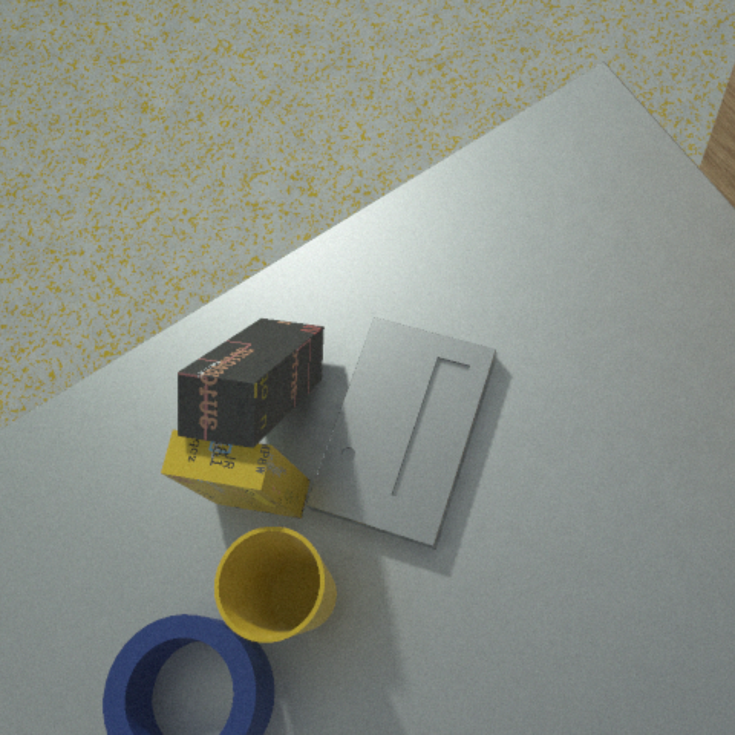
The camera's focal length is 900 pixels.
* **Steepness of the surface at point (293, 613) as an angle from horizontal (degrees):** 0
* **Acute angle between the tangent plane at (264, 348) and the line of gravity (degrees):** 36
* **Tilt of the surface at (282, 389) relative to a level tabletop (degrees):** 90
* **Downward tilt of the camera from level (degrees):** 69
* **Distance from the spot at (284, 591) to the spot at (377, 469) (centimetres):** 11.3
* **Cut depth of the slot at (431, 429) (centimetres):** 0.4
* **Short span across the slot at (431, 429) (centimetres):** 2.6
